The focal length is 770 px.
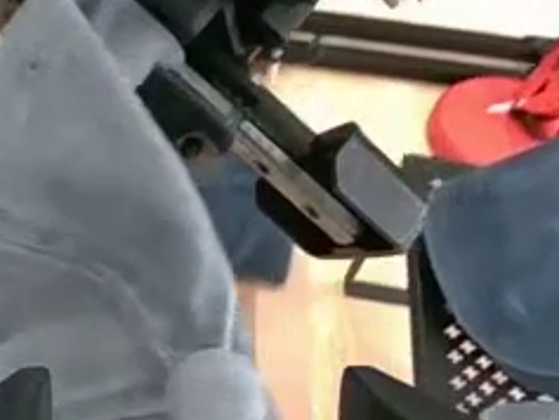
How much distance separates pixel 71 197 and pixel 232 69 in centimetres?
8.6

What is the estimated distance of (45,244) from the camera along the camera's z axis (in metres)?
0.144

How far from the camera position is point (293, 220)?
0.261m

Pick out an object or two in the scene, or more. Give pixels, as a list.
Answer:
- hat [76,289]

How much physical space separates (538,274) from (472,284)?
32 mm

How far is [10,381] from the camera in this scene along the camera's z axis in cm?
9.4

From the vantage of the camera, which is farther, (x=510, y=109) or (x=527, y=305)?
(x=510, y=109)

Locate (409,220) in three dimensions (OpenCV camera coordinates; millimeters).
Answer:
(35, 3, 227)

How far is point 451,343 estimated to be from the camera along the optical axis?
1.448ft

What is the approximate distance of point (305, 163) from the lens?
22.9cm

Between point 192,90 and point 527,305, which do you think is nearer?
point 192,90

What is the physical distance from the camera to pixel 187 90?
7.86 inches

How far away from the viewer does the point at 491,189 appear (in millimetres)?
468

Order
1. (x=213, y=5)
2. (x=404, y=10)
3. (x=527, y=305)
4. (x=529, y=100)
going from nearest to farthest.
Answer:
(x=213, y=5) → (x=527, y=305) → (x=529, y=100) → (x=404, y=10)

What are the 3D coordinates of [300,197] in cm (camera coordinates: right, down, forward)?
(0.5, -0.4, 23.5)

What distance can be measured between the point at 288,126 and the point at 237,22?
3.4 centimetres

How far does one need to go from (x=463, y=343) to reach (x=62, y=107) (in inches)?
13.40

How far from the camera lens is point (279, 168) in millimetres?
230
